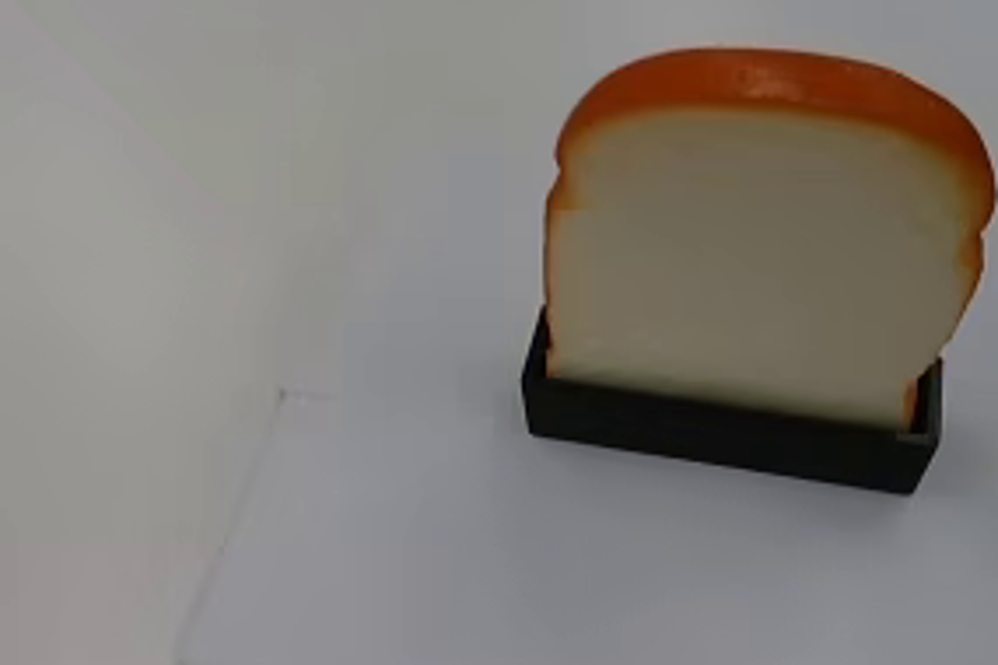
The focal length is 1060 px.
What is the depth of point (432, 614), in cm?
31.5
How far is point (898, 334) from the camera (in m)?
0.281
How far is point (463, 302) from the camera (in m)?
0.375
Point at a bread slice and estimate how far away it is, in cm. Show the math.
Pixel: (768, 215)
Endpoints: (552, 197), (982, 260)
Size in pixels = √((982 − 552)² + (260 − 197)²) = 435 px
Physical size ≈ 10.5 cm
Distance = focal length × physical size / size in pixels = 1060 × 10.5 / 435 = 25.6 cm
